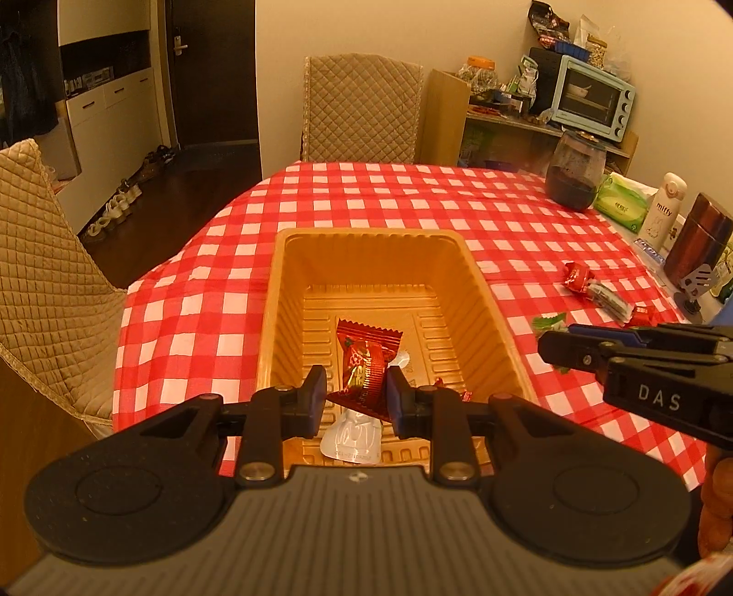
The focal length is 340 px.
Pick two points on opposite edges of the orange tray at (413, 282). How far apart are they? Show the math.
True size ≈ 21.5 cm
Edges: (266, 305), (502, 318)
Apparent size = √((502 − 266)² + (318 − 305)²) = 236 px
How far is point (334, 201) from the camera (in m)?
0.56
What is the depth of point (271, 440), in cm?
7.3
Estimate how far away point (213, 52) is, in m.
2.22
